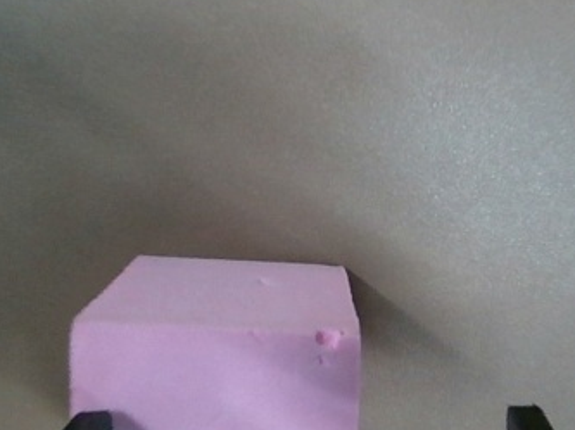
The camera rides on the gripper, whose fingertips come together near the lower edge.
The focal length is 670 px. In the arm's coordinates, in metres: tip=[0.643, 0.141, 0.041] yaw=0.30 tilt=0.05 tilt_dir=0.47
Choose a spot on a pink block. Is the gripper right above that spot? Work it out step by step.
Pink block: pixel (223, 361)
Going straight down, the gripper lands at: (312, 416)
Gap right in the image ~ -0.019 m
Gap up in the image ~ 0.020 m
Image right, in the arm's axes = (cos(yaw), sin(yaw)) = (cos(0.30), sin(0.30)) = (0.955, 0.296)
Image up, in the arm's axes = (-sin(yaw), cos(yaw)) = (-0.296, 0.955)
Move = gap right * image right + gap up * image up = -0.019 * (0.955, 0.296) + 0.020 * (-0.296, 0.955) = (-0.024, 0.013) m
Goal = tip + move = (0.643, 0.141) + (-0.024, 0.013) = (0.619, 0.154) m
Distance to move = sqrt((-0.024)**2 + 0.013**2) = 0.027 m
Lined up (within 0.02 m)? 0.027 >= 0.02, so no
